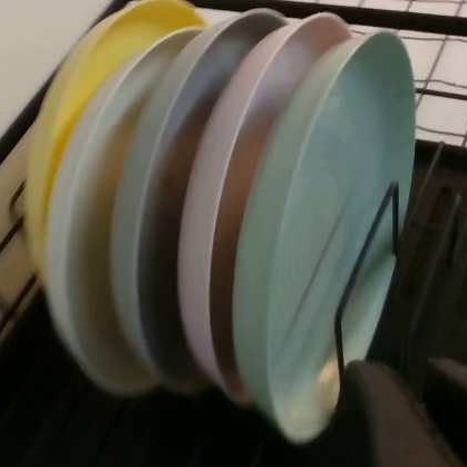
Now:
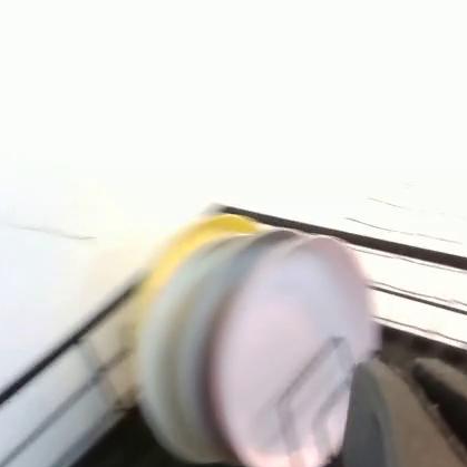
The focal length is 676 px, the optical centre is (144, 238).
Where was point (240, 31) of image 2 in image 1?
out of view
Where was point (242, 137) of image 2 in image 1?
out of view
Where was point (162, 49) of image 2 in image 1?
out of view
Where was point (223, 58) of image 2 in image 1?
out of view
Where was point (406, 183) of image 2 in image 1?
out of view
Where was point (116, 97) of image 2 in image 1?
out of view
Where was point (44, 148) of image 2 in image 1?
out of view
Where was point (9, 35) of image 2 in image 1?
out of view
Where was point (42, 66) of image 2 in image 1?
out of view
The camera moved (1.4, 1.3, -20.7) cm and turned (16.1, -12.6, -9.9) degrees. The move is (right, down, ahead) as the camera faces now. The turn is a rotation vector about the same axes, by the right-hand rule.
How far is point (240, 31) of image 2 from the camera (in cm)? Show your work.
In image 1: out of view, so can't triangulate
Estimated depth: about 72.7 cm
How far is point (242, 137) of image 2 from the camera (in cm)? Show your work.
In image 1: out of view, so can't triangulate
Estimated depth: about 76.6 cm
